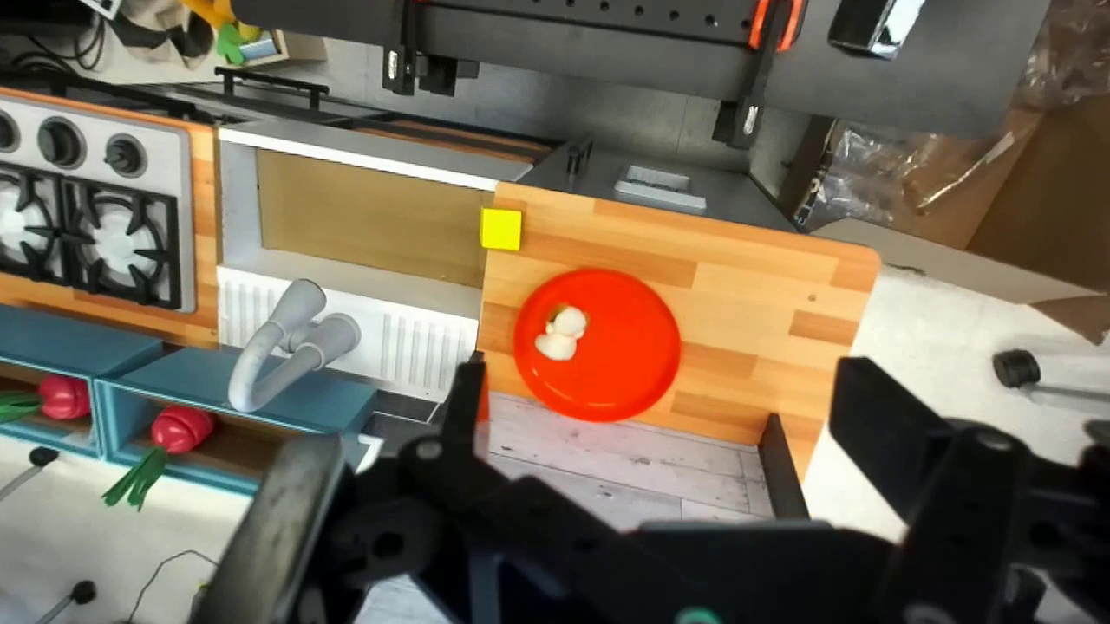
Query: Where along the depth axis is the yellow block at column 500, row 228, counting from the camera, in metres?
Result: It's about 0.664 metres away.
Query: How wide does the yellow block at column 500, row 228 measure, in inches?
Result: Close to 1.7 inches.
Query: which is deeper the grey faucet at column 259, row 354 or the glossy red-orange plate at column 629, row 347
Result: The more distant is the glossy red-orange plate.
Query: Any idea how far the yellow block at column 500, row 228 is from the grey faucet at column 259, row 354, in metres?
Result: Best guess: 0.263 metres.
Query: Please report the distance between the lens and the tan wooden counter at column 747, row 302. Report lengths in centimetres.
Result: It's 66.7 centimetres away.
